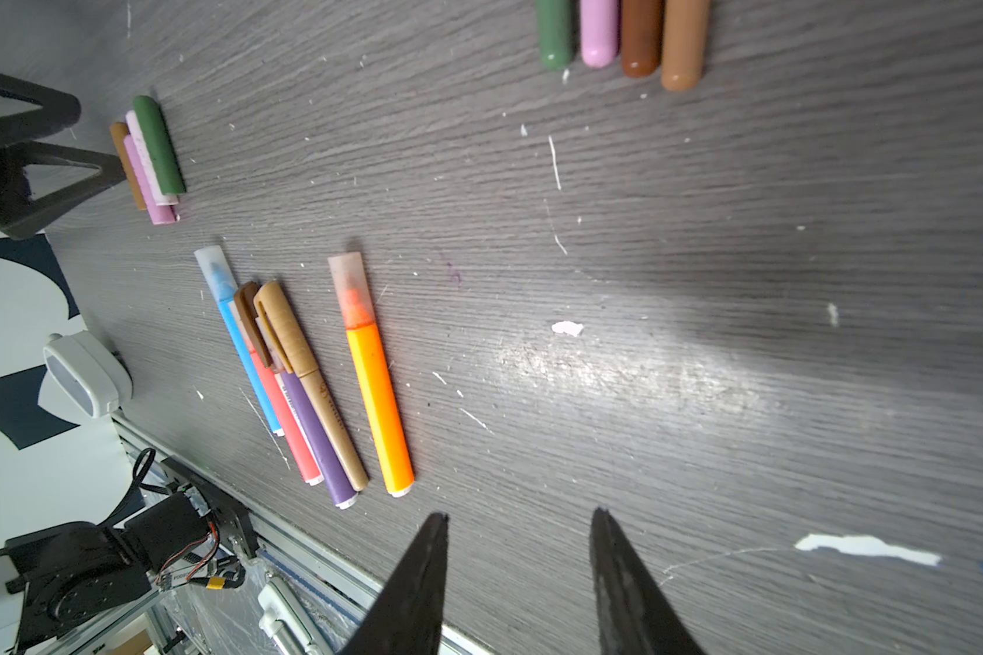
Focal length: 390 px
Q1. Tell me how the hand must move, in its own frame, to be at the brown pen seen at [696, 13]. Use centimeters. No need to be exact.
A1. right: 4 cm, then up: 10 cm, then forward: 6 cm

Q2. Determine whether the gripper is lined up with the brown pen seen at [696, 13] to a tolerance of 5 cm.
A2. no

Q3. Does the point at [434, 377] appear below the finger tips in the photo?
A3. no

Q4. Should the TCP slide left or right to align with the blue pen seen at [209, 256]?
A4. left

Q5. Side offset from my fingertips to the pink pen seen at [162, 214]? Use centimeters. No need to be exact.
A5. left: 26 cm

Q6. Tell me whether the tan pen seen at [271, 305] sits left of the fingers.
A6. yes

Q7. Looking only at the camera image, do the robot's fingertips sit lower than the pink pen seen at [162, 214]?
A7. yes

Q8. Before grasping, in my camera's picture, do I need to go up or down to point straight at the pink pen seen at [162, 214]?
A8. up

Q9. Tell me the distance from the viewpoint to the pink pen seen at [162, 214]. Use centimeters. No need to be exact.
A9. 29 cm

